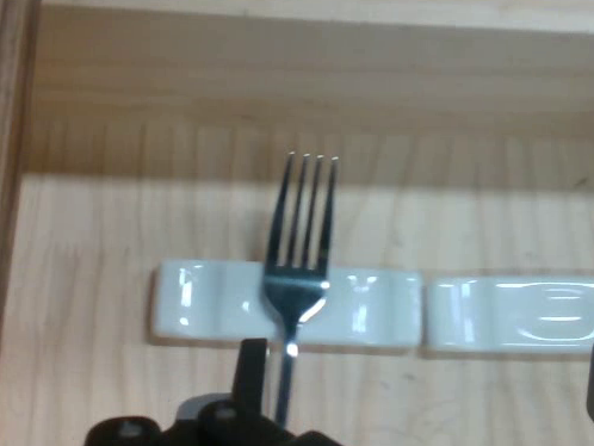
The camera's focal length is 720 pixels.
Estimate the camera's range to the fork at (296, 291). Give it in millimetres. Format: JSON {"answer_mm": 306}
Estimate, in the real 3D scene, the distance from the spot at pixel (415, 53) to the fork at (296, 291). Give it in millimetres. Format: JSON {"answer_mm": 109}
which is nearer, the spot at pixel (415, 53) or the spot at pixel (482, 234)
Format: JSON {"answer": "spot at pixel (415, 53)"}
Depth reading at the spot at pixel (65, 243) (millimetres)? Format: JSON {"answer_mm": 320}
the camera and the spot at pixel (172, 100) less than 200 mm apart? Format: JSON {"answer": false}
Estimate the real-world distance between the spot at pixel (482, 234) and the spot at pixel (393, 245). Give it in millimetres. Format: JSON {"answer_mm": 43}
